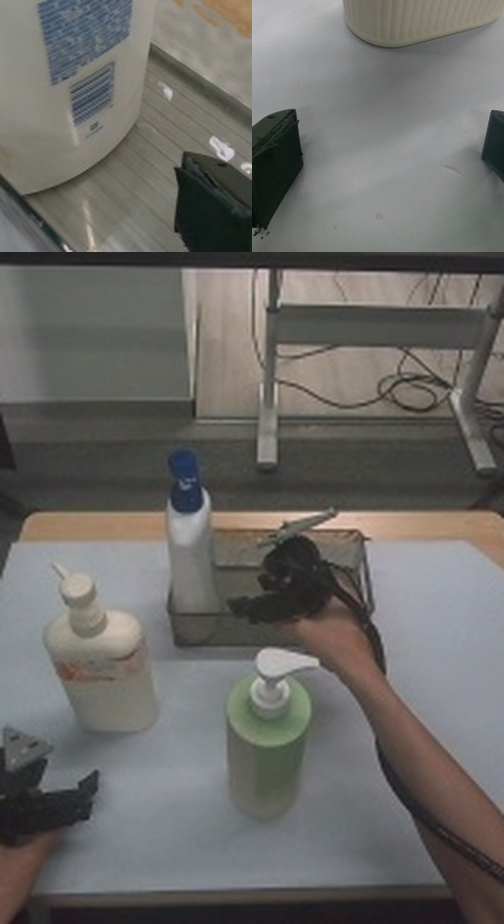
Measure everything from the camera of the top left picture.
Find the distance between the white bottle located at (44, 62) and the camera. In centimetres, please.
13.0 cm
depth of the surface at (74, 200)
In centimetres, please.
20.4 cm
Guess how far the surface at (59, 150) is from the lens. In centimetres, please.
17.3 cm
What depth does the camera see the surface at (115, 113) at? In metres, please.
0.186 m
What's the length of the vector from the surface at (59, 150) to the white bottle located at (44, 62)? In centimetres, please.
5.4 cm
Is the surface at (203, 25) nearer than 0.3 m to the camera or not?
yes
